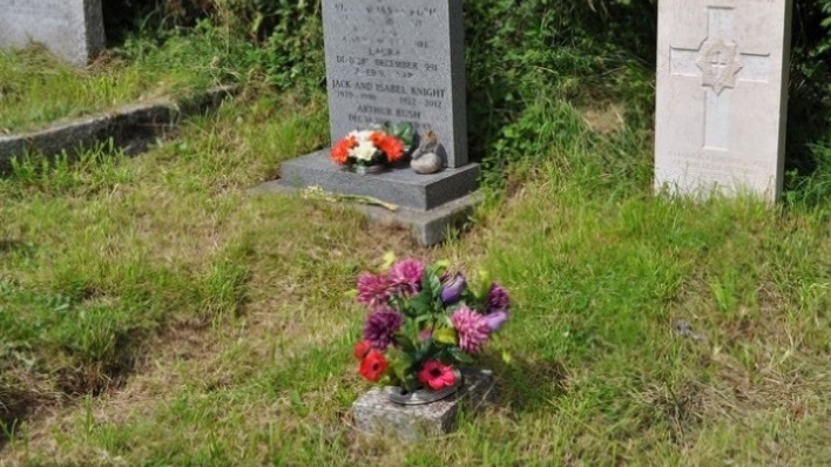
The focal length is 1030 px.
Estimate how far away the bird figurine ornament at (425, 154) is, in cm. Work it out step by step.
Edge pixels: (427, 130), (427, 174)
Physical size ≈ 21.8 cm
Size in pixels = 174 − 130 = 44 px
Depth = focal length × physical size / size in pixels = 1030 × 21.8 / 44 = 510.3 cm
